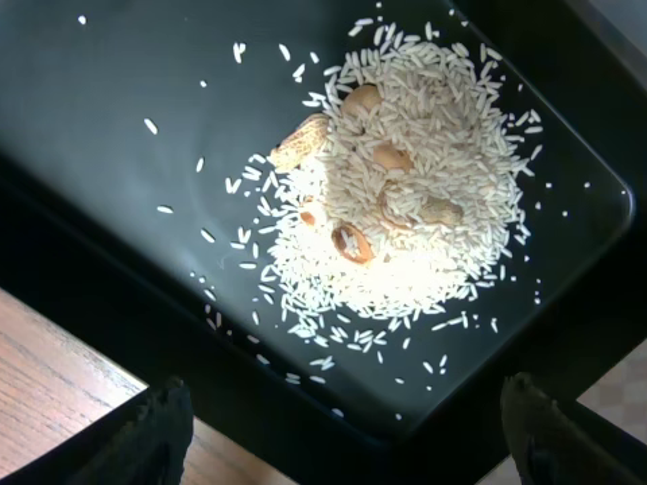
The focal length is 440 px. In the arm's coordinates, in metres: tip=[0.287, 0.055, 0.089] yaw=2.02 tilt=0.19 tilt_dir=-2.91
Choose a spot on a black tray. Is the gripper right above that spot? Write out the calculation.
Black tray: pixel (130, 314)
Where the gripper would land: (333, 264)
Offset right in the picture: about -0.082 m
Offset up in the picture: about -0.017 m
Picture right, in the arm's axes = (cos(yaw), sin(yaw)) = (cos(2.02), sin(2.02)) = (-0.434, 0.901)
Picture up, in the arm's axes = (-sin(yaw), cos(yaw)) = (-0.901, -0.434)
Move = offset right * picture right + offset up * picture up = -0.082 * (-0.434, 0.901) + (-0.017) * (-0.901, -0.434) = (0.051, -0.067) m
Goal = tip + move = (0.287, 0.055) + (0.051, -0.067) = (0.338, -0.012) m
Length of the move = sqrt(0.051^2 + (-0.067)^2) = 0.084 m
Lined up (within 0.02 m)? 0.084 >= 0.02, so no
